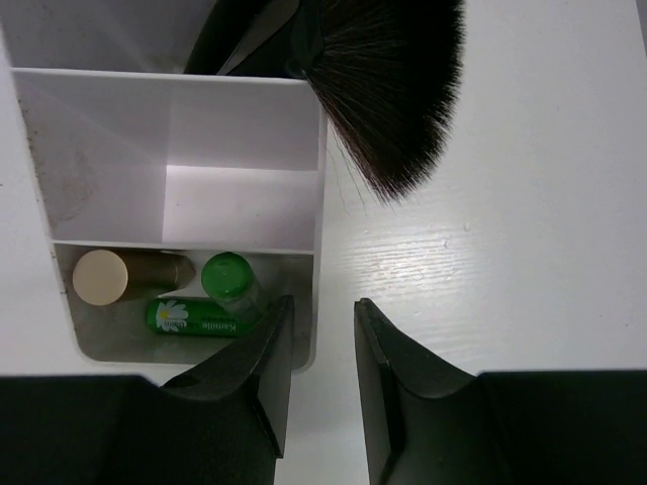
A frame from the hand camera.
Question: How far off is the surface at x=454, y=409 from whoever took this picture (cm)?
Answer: 4.2

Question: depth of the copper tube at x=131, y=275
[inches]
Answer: 5.7

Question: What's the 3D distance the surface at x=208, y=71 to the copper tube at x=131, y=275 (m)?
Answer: 0.078

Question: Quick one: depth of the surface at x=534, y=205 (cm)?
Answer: 23.3

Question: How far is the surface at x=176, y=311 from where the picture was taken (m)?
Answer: 0.198

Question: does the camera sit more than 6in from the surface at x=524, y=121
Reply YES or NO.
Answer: YES

